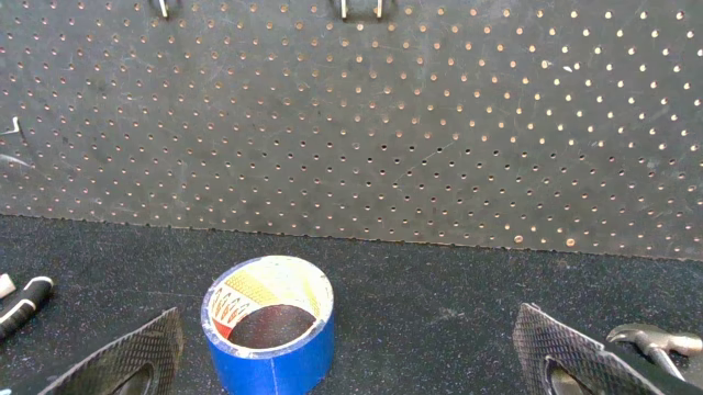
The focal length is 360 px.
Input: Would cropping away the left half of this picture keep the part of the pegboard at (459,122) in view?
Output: yes
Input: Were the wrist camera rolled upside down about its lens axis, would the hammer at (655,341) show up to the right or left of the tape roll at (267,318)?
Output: left
